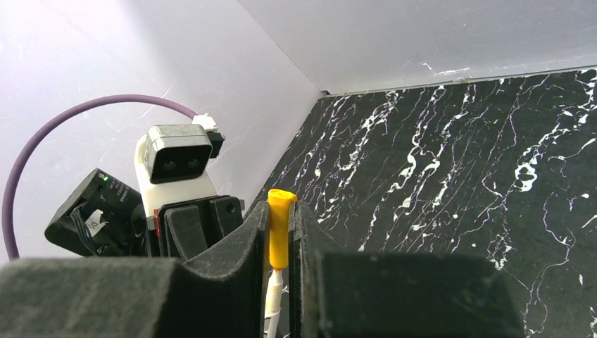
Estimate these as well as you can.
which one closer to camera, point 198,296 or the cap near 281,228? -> That would be point 198,296.
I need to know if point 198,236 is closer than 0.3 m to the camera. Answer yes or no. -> Yes
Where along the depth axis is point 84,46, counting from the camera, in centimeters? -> Its depth is about 58.5 cm.
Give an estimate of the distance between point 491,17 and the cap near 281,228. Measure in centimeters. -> Estimated: 49.6 cm.
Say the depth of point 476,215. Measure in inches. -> Looks like 15.7 in.
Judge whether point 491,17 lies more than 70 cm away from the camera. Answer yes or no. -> No
